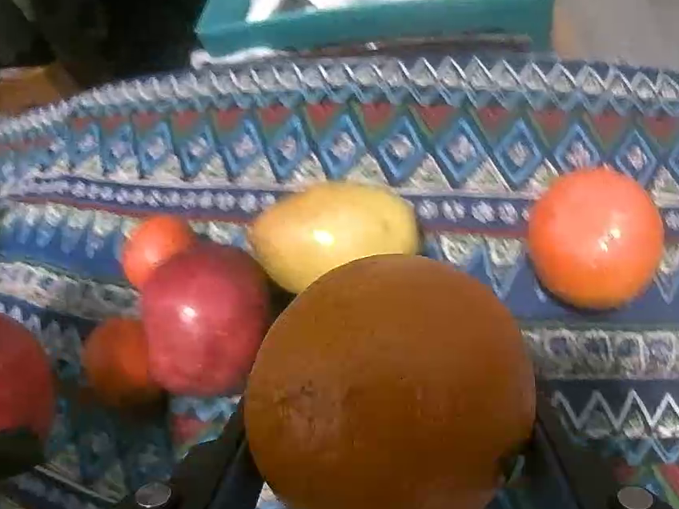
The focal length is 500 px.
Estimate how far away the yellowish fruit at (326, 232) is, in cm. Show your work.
Physical span ~ 7.6 cm
Edge pixels: (255, 257), (408, 205)
Apparent span = sqrt((408 - 255)**2 + (257 - 205)**2) = 162 px
Depth = focal length * physical span / apparent span = 500 * 7.6 / 162 = 23.5 cm
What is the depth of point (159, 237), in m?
0.248
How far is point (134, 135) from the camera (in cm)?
32.6
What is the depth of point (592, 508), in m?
0.070
